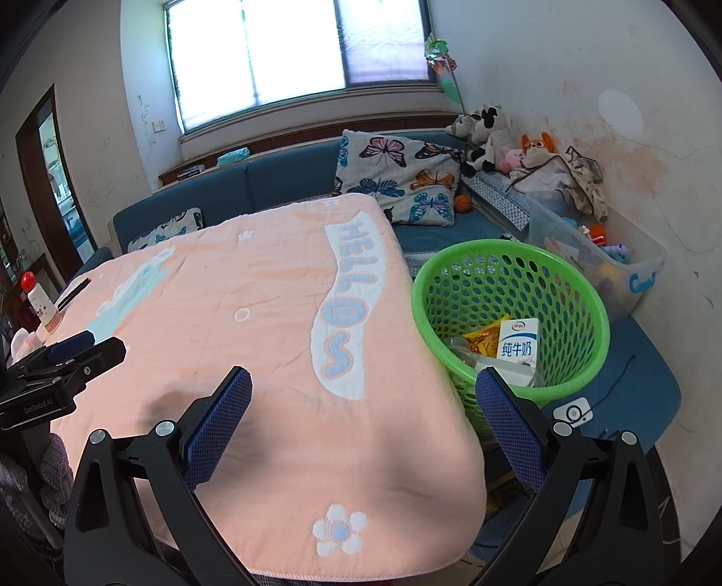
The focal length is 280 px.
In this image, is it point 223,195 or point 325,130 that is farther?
point 325,130

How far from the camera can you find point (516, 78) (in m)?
0.853

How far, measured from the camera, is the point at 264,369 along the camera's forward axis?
28.4 cm

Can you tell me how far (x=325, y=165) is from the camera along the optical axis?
1.261 m

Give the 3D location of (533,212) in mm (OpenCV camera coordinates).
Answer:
(526, -241, 723)

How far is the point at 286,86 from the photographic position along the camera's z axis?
1608mm

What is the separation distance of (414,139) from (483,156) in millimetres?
361

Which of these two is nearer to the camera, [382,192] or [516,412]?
[516,412]

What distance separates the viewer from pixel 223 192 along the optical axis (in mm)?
1279

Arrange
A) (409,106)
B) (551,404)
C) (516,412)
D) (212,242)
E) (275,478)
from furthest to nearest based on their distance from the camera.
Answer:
(409,106)
(212,242)
(551,404)
(275,478)
(516,412)

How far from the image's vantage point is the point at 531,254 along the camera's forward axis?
379 millimetres

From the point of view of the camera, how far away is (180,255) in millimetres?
546

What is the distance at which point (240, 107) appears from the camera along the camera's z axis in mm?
1642

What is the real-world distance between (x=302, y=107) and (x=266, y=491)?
2.115 meters

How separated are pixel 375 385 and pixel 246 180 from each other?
1.355m

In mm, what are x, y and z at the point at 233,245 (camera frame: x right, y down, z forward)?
(-277, -95, 538)

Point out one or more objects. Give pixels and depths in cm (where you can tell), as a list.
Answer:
- red-capped bottle (38, 302)
- green perforated basket (582, 288): 30.9 cm
- blue sofa (280, 180): 128.2 cm
- clear storage bin (632, 266)
- white milk carton (518, 342): 36.7 cm
- orange snack wrapper (484, 337): 43.1 cm

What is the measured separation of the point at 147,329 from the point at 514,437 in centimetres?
50.3
